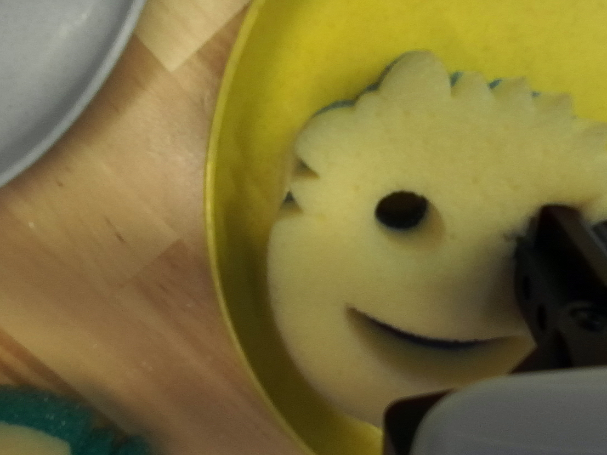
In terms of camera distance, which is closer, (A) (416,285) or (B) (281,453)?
(A) (416,285)

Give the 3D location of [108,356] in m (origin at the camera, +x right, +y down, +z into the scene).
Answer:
(-0.068, 0.046, 0.209)

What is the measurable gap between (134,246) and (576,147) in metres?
0.137

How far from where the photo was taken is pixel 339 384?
166 mm

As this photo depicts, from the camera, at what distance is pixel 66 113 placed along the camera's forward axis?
159 mm

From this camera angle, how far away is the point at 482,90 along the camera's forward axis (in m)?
0.136

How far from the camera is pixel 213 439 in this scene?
21.8cm

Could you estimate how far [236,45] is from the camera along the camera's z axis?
151 millimetres

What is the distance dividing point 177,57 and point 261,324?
8.5 cm

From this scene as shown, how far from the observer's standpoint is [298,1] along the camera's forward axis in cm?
16.4

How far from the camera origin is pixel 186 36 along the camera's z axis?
176mm

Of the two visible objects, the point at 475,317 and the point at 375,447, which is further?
the point at 375,447

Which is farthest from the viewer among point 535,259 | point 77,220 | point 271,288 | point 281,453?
point 281,453

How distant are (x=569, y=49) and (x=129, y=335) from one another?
0.170 m

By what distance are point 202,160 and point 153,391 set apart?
0.287 ft

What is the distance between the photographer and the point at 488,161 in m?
0.140

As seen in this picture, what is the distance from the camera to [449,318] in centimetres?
15.6

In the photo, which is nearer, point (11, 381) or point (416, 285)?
point (416, 285)

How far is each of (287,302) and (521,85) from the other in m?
0.082

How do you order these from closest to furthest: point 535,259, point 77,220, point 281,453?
1. point 535,259
2. point 77,220
3. point 281,453

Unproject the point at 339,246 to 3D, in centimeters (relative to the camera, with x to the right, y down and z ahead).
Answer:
(1.0, 0.5, 15.3)

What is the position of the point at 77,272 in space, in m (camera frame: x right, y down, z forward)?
(-0.075, 0.015, 0.200)
